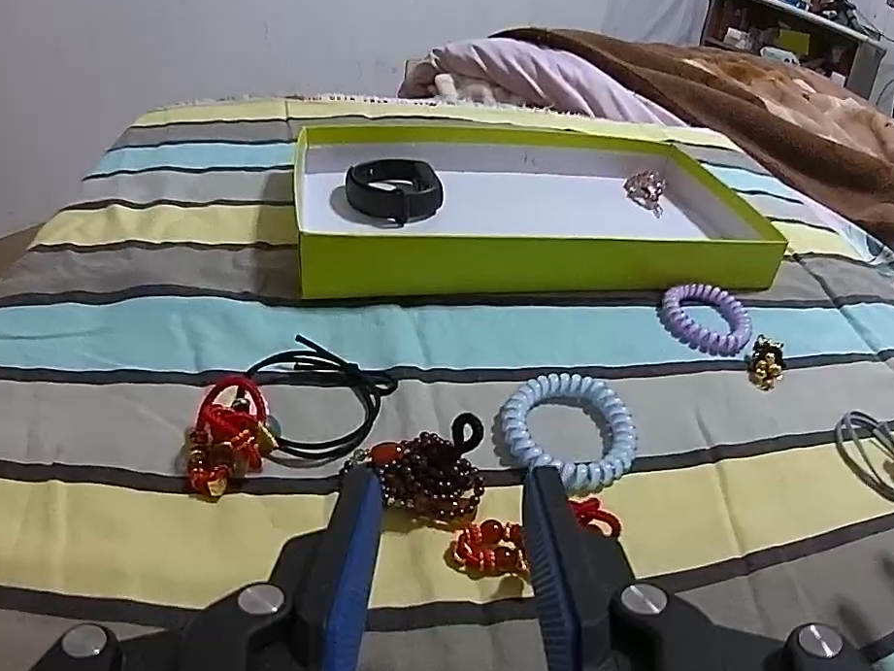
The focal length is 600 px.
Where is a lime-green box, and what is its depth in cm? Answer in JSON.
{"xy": [535, 213], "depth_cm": 36.0}
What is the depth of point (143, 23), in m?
1.002
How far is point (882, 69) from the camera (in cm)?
185.6
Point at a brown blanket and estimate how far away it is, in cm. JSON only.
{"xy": [821, 151], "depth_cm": 68.2}
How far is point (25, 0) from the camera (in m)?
0.811
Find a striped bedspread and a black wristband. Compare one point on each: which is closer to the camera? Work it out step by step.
Striped bedspread: pixel (33, 511), depth ≈ 16.0 cm
Black wristband: pixel (406, 195), depth ≈ 31.9 cm
Compare the depths: 16.0 < 31.9
Answer: striped bedspread
